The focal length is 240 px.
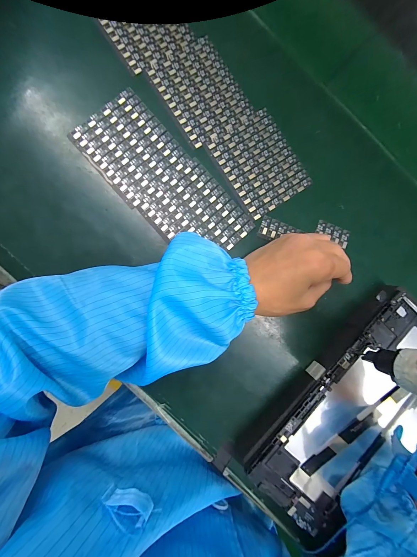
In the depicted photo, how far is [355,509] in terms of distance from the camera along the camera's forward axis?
21.6 centimetres

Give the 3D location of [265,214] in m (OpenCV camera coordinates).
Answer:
(0.063, -0.072, 0.265)

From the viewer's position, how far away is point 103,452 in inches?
8.64

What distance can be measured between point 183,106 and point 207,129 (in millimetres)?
36

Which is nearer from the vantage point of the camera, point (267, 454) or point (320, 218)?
point (267, 454)

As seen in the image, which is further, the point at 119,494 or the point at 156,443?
the point at 156,443

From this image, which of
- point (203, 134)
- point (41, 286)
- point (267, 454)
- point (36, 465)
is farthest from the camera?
point (203, 134)

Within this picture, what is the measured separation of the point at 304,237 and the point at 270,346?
0.413 feet

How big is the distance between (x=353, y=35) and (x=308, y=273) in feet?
1.018

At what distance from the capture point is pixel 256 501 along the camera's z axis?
0.833ft

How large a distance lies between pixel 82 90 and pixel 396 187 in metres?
0.423

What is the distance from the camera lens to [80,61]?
0.322 meters

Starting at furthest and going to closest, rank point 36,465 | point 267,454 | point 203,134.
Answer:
point 203,134
point 267,454
point 36,465

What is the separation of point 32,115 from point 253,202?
274 millimetres

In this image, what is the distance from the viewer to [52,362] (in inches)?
7.27

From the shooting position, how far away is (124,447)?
0.231 meters

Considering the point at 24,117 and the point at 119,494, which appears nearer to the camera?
the point at 119,494

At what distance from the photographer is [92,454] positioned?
0.700 ft

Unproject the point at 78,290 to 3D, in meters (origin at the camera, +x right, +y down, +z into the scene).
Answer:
(-0.106, 0.010, 0.193)

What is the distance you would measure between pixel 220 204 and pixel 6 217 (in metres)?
0.217

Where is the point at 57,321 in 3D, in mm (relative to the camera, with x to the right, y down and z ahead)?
(-113, 32, 177)

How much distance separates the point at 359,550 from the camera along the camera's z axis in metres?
0.204

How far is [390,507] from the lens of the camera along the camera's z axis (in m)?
0.202
